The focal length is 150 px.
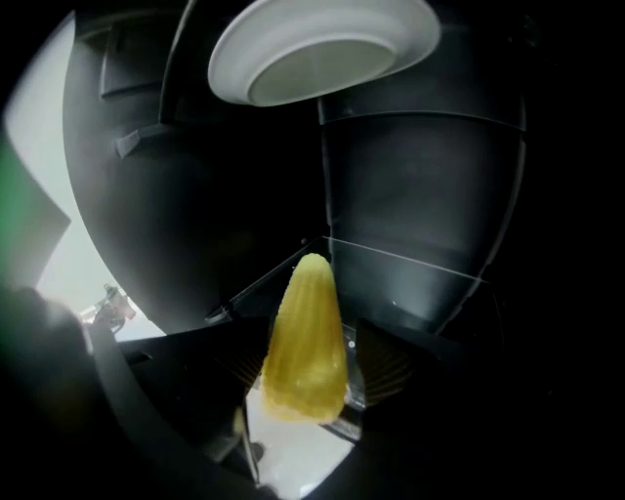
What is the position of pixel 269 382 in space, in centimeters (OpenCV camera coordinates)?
(-2.6, 8.0, 6.7)

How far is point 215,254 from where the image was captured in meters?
0.15

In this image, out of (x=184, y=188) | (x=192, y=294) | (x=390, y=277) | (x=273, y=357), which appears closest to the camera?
(x=273, y=357)

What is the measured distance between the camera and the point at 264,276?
21.7 centimetres

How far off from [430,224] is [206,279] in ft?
1.00

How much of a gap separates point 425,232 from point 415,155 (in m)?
0.11

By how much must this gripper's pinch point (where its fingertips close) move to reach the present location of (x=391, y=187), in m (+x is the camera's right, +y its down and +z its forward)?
(0.123, -0.143, 0.089)

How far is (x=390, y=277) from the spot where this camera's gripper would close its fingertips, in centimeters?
20.3

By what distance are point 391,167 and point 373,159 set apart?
0.096 feet

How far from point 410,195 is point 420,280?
140mm

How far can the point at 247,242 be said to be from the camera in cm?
17.9

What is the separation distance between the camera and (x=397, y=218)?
207 millimetres

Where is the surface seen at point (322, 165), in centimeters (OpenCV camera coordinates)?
(1.8, -14.4, 23.9)

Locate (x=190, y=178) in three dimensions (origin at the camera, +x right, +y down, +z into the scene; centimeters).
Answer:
(-11.3, -6.4, 10.6)

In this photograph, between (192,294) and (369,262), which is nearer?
(192,294)

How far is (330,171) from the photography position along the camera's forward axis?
24.3 centimetres

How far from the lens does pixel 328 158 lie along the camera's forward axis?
0.772ft

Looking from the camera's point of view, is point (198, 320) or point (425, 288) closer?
point (198, 320)

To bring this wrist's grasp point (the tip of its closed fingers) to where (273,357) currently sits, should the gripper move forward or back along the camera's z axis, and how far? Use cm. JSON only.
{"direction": "back", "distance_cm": 2.7}

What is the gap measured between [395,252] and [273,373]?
0.773 feet

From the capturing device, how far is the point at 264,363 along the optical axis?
0.08 metres

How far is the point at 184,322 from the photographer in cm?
13.5

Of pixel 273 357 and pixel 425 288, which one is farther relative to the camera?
pixel 425 288

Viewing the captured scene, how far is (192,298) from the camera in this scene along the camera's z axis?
13.8cm

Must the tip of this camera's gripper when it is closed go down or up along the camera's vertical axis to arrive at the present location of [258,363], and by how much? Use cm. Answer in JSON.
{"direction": "down", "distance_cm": 2.0}

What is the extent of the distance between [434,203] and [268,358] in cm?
25.5

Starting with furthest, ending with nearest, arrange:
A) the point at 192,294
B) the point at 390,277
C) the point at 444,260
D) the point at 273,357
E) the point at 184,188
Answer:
the point at 390,277, the point at 444,260, the point at 192,294, the point at 184,188, the point at 273,357
